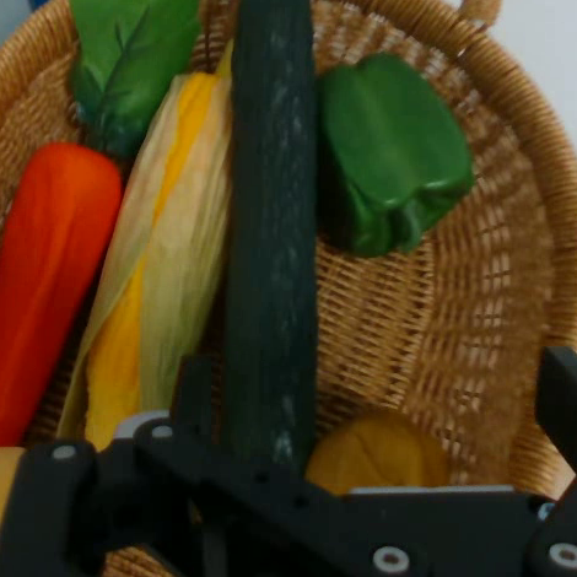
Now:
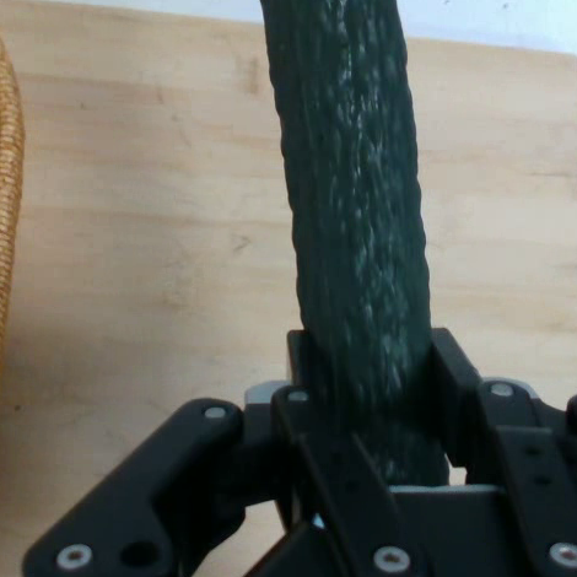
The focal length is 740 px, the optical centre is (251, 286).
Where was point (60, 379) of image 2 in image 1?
hidden
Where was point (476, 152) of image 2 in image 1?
out of view
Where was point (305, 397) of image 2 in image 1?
on the gripper
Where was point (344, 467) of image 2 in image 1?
on the gripper
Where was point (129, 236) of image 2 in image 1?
out of view
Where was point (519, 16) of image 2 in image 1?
out of view
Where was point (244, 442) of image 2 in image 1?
moved
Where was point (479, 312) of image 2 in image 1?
out of view
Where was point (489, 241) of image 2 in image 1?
out of view
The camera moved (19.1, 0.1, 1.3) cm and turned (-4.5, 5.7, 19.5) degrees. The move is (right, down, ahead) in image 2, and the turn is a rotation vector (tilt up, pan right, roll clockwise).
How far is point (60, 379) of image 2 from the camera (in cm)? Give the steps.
In image 1: hidden, so can't triangulate
Depth: about 34.8 cm
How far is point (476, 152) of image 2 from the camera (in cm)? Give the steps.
In image 1: out of view, so can't triangulate
Depth: about 40.8 cm
